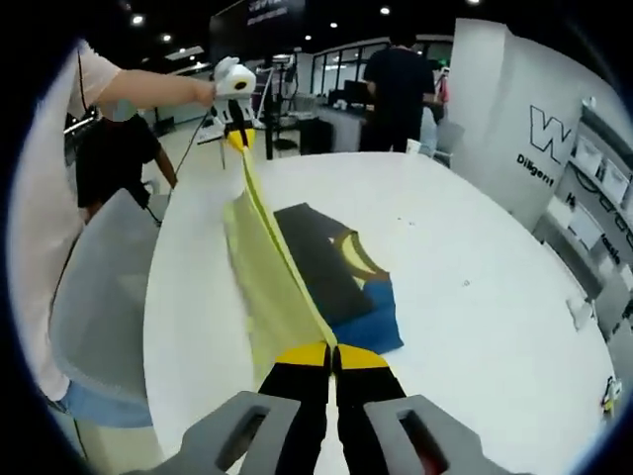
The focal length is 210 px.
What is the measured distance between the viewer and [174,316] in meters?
0.26

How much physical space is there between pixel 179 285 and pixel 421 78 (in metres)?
1.63

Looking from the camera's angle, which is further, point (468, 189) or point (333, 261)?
point (468, 189)

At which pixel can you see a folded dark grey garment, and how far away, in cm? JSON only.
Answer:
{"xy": [316, 257], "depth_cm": 37.6}

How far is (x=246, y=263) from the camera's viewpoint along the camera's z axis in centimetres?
34.1

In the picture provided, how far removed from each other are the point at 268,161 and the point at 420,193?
1.805ft

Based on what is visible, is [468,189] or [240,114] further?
[468,189]

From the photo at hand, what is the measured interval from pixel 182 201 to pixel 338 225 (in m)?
0.47

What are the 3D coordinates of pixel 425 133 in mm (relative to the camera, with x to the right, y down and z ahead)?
(977, -1137, 1709)

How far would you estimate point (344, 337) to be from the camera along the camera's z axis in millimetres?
268

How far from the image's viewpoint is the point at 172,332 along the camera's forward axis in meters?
0.24

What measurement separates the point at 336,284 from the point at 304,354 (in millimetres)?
248

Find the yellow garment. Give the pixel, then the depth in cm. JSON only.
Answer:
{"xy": [259, 282], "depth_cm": 30.4}

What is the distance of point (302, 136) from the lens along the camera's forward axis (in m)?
2.64

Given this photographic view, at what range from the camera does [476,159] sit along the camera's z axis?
1808mm

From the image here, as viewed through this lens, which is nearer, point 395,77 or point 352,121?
point 395,77

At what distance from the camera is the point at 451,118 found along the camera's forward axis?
1811 millimetres

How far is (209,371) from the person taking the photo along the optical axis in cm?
21.1

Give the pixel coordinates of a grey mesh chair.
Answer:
(94, 307)

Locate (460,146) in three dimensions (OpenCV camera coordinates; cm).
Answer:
(153.2, -115.7, 187.2)
